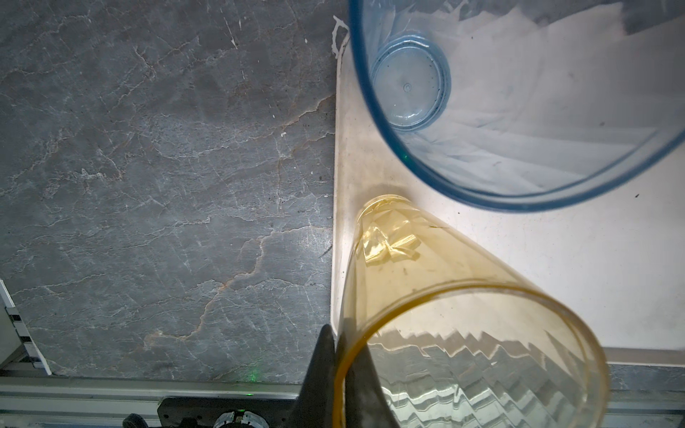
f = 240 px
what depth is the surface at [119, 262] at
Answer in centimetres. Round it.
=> Approximately 23 centimetres.
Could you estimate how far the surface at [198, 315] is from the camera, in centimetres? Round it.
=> Approximately 25 centimetres.
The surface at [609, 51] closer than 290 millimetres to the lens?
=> Yes.
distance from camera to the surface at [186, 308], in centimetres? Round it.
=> Approximately 25 centimetres.
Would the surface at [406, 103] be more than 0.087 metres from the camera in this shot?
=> Yes.
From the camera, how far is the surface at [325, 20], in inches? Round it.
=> Approximately 7 inches.
